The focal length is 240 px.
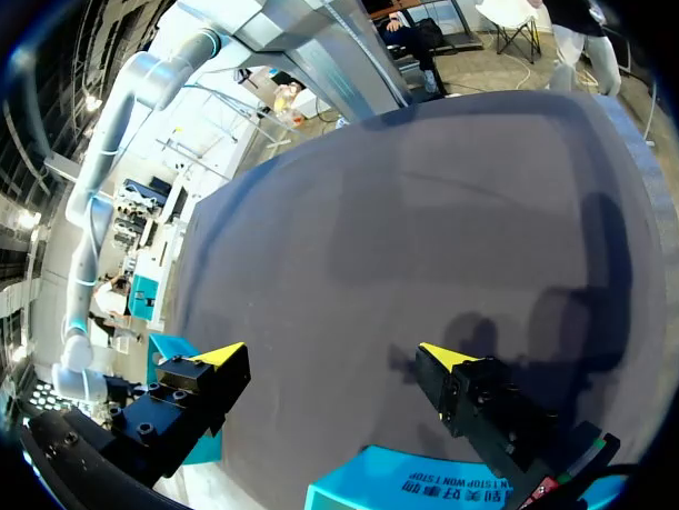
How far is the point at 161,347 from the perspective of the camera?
49.3cm

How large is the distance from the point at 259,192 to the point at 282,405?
1.844 feet

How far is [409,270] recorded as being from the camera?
331 mm

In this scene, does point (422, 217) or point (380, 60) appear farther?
point (380, 60)

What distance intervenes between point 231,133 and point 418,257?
3.74 m

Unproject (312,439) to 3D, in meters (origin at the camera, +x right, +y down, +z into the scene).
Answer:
(-0.044, 0.316, 0.310)

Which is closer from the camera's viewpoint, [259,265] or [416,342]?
[416,342]

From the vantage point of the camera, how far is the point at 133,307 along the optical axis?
1.08m

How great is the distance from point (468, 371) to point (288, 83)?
285.8cm

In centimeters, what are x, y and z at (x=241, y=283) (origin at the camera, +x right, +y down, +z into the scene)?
(-24.6, 7.2, 55.4)

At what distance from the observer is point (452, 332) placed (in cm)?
26.7

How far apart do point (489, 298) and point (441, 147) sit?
27.1cm

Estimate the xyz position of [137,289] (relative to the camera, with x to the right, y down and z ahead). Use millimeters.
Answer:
(-1350, 225, 1127)

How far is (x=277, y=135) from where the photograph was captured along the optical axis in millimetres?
2485

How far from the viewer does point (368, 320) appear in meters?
0.34

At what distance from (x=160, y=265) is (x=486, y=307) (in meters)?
1.85

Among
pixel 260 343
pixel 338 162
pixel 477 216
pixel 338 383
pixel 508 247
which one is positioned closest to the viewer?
pixel 508 247

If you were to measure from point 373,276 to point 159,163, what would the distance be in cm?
496.2

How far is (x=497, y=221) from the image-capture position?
0.903 ft

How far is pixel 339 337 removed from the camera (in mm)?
356

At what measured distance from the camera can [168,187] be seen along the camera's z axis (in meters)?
3.33

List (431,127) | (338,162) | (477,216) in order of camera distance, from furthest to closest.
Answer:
1. (338,162)
2. (431,127)
3. (477,216)

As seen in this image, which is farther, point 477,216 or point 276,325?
point 276,325
